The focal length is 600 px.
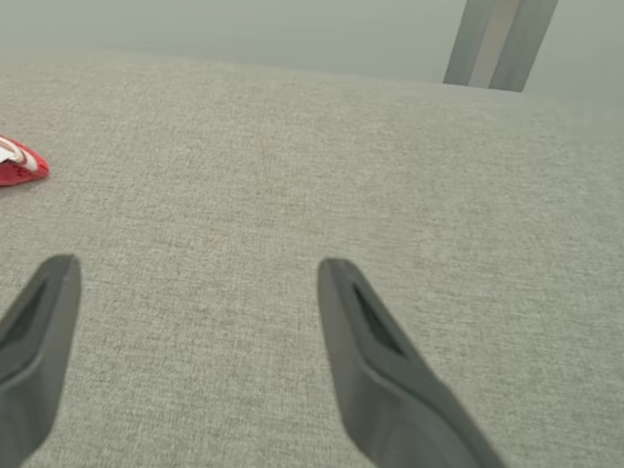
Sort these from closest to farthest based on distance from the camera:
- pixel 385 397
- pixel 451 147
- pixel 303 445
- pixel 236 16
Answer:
pixel 385 397 < pixel 303 445 < pixel 451 147 < pixel 236 16

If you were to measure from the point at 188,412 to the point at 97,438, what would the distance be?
0.104 feet

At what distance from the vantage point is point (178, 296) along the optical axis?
23.6 centimetres

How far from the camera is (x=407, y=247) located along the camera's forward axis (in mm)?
282

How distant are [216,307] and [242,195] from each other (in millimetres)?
79

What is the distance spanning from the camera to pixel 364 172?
329mm

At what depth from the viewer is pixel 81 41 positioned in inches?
28.37

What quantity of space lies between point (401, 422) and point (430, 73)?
753mm

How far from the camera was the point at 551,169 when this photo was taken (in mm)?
364

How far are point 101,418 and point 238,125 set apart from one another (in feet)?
0.699

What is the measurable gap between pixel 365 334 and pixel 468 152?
0.966ft

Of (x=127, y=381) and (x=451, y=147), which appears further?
(x=451, y=147)

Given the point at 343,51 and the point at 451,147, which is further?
the point at 343,51

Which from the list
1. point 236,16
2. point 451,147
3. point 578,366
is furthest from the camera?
point 236,16

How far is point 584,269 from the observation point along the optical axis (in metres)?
0.289

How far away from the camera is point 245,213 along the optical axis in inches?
11.20

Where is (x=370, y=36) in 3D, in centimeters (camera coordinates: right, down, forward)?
(6.7, -23.9, 75.2)

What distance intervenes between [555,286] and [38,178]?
0.244 metres

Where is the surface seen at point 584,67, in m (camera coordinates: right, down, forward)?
(0.318, -0.199, 0.787)

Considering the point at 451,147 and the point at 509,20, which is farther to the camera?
the point at 509,20

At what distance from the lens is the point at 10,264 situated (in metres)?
0.232

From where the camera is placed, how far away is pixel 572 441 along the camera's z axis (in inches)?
8.54

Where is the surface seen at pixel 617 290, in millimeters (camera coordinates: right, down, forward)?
(127, 24, 281)
